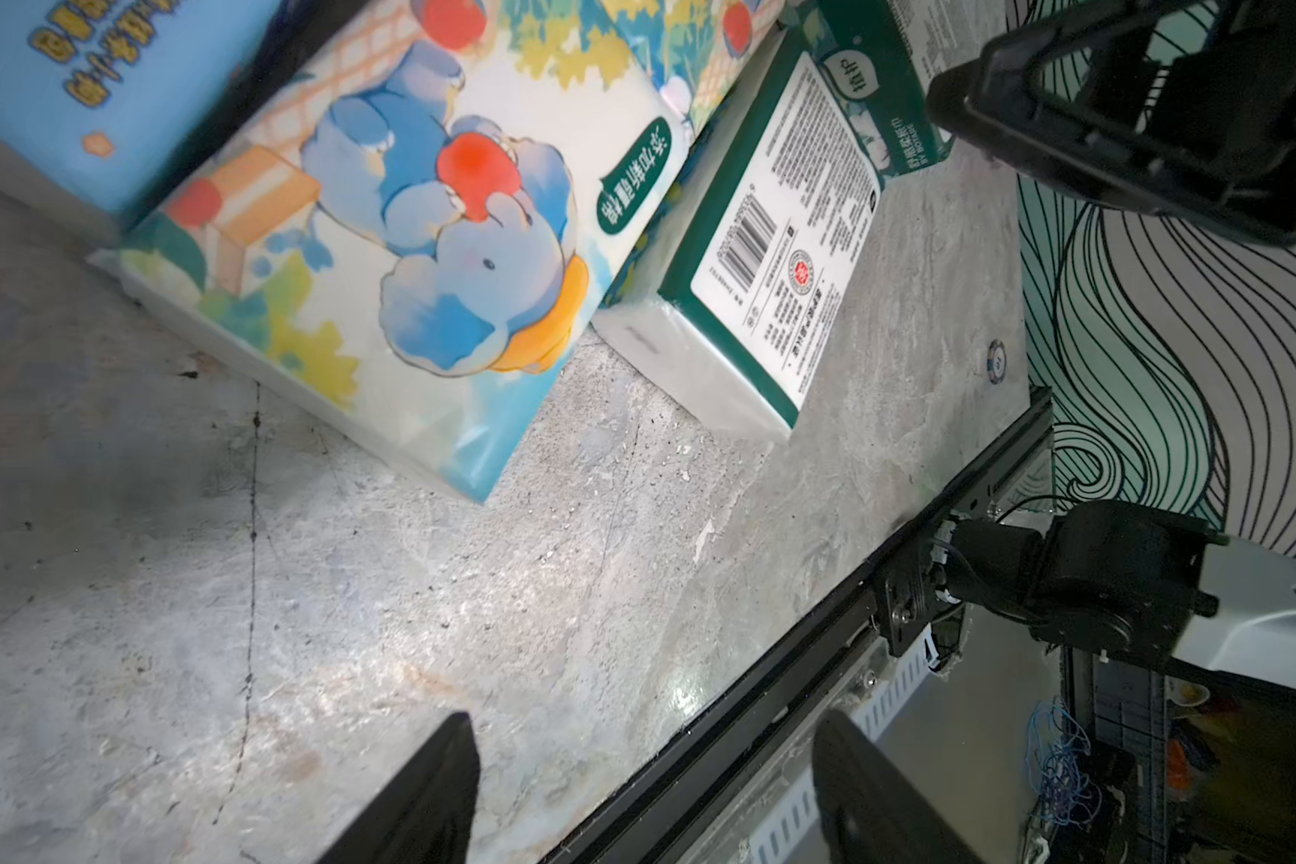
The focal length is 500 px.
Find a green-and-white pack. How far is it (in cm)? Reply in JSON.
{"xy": [723, 302], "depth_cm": 19.0}
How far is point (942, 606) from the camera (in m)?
0.418
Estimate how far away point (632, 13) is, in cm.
16.1
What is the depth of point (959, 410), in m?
0.454
